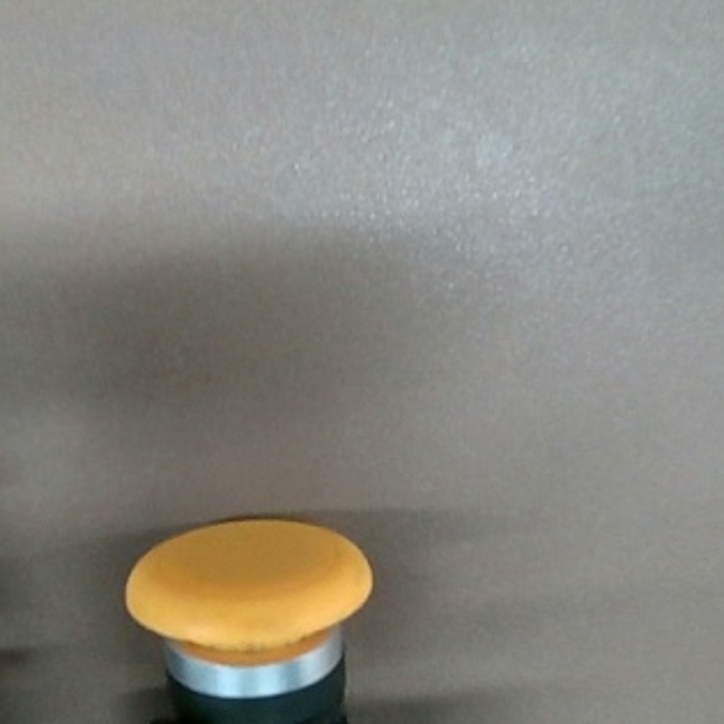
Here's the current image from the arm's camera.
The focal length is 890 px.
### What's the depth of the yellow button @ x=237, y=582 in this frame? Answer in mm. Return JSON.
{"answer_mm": 139}

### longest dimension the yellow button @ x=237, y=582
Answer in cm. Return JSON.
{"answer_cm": 3.9}

